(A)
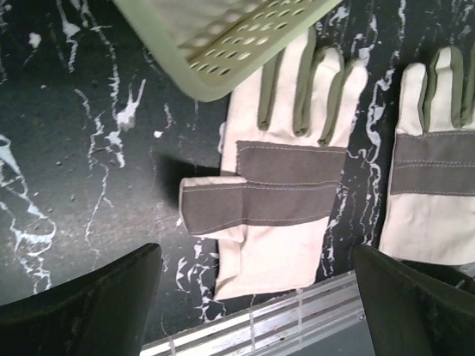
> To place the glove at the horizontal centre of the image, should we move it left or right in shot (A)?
Left.
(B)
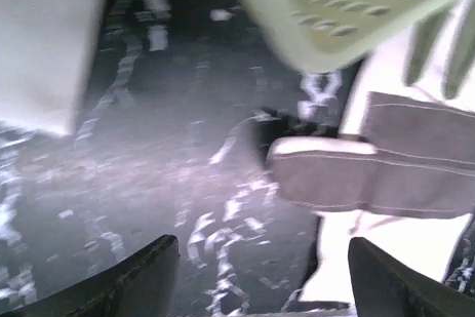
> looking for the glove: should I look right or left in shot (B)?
Right.
